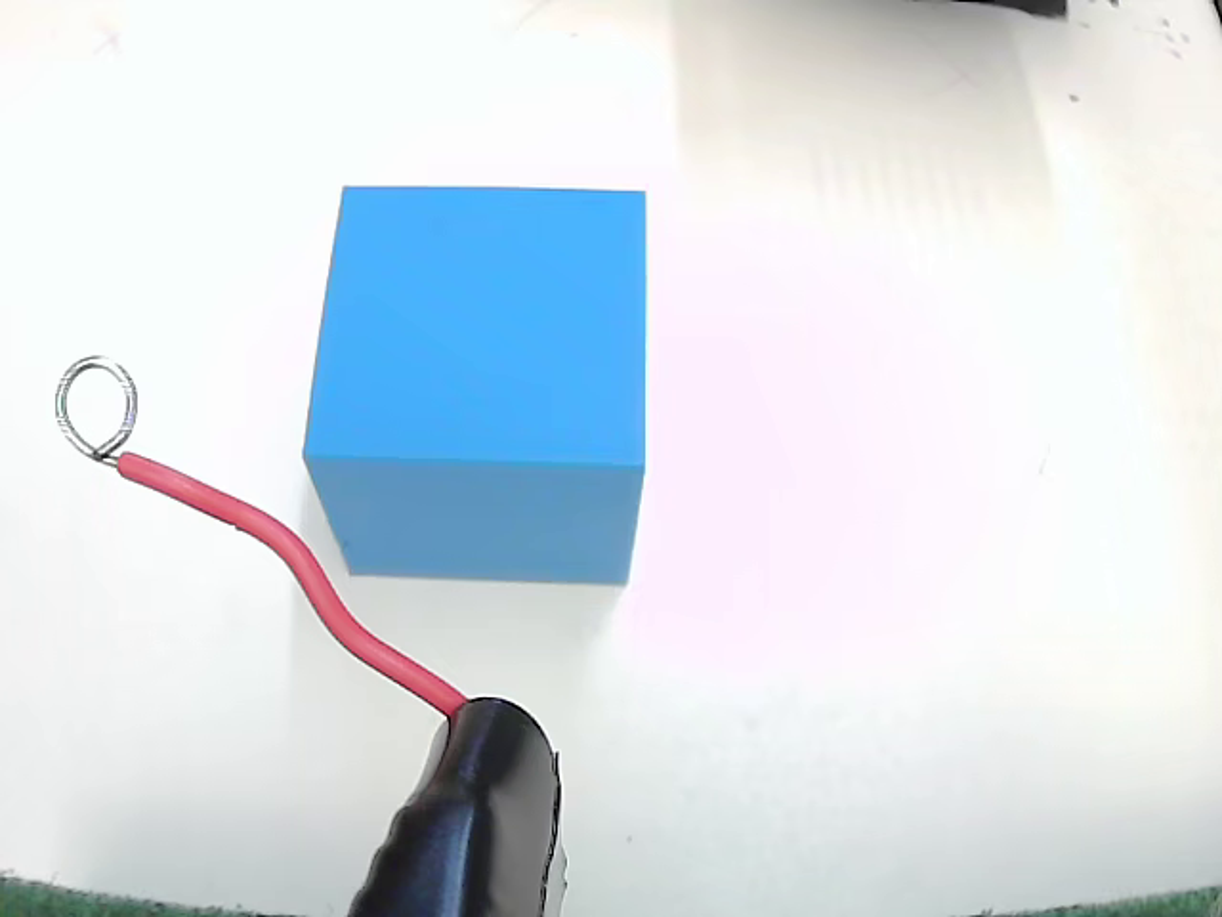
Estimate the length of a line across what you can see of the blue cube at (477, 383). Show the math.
Actual span ≈ 5.3 cm
Edge pixels: (314, 379), (644, 388)
Span in pixels = sqrt((644 - 314)^2 + (388 - 379)^2) = 330 px
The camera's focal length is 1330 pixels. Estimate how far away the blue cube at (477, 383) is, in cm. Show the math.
Depth = focal length * actual span / span in pixels = 1330 * 5.3 / 330 = 21.4 cm
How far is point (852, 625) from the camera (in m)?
0.25
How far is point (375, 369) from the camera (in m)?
0.20
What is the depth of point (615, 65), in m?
0.31
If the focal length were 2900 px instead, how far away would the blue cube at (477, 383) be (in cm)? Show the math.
Depth = focal length * actual span / span in pixels = 2900 * 5.3 / 330 = 46.6 cm
